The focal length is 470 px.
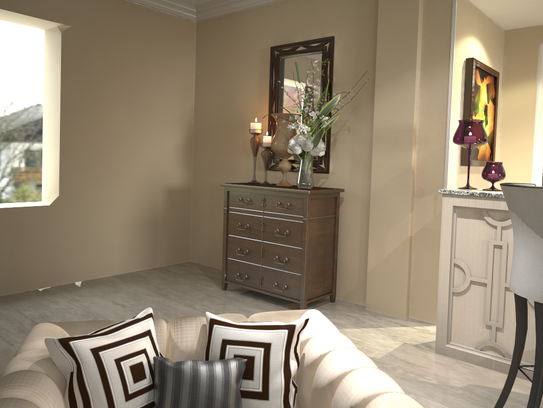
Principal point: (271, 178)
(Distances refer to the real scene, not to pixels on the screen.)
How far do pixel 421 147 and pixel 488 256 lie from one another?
34.7 inches

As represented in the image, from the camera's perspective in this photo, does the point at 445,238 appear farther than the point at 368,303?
No

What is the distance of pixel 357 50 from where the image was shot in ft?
10.8

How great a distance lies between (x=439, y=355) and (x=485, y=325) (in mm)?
288

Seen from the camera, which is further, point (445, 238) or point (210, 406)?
point (445, 238)

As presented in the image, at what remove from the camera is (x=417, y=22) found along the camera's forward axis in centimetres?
295

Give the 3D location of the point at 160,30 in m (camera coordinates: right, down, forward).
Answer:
(-0.97, -1.30, 4.12)

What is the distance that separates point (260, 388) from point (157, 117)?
11.0 feet

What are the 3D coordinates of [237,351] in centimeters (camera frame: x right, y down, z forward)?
(-8, 42, 115)

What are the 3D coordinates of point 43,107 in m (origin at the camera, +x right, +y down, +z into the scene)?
(-1.77, -0.55, 3.66)

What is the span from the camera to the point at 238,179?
4.06 m

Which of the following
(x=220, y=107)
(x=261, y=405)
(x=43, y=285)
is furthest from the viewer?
(x=220, y=107)

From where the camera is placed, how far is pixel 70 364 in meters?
1.01

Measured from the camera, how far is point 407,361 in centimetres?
238

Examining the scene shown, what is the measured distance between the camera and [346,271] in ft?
11.1

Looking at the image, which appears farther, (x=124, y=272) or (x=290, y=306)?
(x=124, y=272)

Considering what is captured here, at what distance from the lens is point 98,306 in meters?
3.09

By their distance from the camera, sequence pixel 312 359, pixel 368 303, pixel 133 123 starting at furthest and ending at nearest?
pixel 133 123
pixel 368 303
pixel 312 359

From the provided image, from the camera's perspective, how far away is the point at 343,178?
133 inches

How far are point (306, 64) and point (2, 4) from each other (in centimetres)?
214

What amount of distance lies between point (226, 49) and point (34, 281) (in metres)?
2.42

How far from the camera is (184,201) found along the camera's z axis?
4.42 m

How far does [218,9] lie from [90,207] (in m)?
2.02
